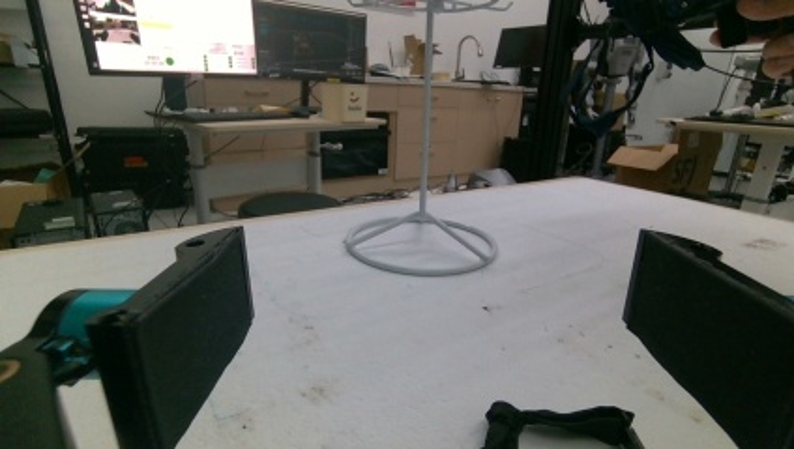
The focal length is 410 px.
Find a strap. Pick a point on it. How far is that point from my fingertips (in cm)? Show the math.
Where the fingertips would meet: at (432, 251), depth ≈ 11.4 cm
Strap: at (602, 423), depth ≈ 16.5 cm
Ahead = object depth - fingertip depth = 16.5 - 11.4 = 5.1 cm
Right of the fingertips ≈ 7.4 cm
Down from the fingertips ≈ 7.4 cm
Total distance = √(ahead² + right² + down²) = √(5.1² + 7.4² + 7.4²) = 11.6 cm
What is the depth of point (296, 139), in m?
2.515
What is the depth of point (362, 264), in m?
0.325
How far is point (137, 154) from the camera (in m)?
2.351
